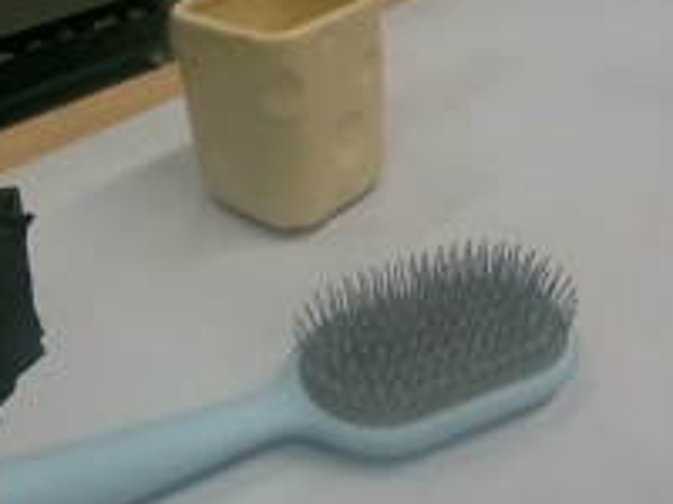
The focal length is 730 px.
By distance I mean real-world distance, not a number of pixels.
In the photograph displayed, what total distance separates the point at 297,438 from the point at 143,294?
0.116 meters

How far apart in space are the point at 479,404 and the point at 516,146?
0.708ft

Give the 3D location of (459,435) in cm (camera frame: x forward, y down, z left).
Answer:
(28.0, 6.8, -4.6)

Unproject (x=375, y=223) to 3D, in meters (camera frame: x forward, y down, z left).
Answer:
(0.386, -0.016, -0.020)

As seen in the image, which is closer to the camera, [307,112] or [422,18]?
[307,112]

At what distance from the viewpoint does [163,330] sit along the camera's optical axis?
1.088 ft

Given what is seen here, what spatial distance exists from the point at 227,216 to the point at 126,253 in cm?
5.7

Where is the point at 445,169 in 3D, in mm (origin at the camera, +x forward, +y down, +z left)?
(423, -48, -63)

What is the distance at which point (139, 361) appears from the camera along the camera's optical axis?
31.8 cm

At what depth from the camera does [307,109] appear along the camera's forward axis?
333mm

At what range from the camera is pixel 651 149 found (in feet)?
1.402

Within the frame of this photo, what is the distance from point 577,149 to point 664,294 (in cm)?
12.7

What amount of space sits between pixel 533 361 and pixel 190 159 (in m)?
0.255

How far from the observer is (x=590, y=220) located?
37.9 centimetres

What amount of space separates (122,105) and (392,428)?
15.33 inches

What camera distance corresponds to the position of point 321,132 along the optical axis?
34.6 centimetres

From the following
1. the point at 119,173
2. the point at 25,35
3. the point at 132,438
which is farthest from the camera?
the point at 25,35

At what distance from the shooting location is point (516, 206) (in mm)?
392

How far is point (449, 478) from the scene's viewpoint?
0.266 metres

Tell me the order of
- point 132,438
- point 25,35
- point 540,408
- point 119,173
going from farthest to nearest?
1. point 25,35
2. point 119,173
3. point 540,408
4. point 132,438

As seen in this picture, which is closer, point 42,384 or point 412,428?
point 412,428

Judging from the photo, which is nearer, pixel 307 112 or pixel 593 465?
pixel 593 465

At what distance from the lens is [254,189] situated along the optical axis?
37.1cm
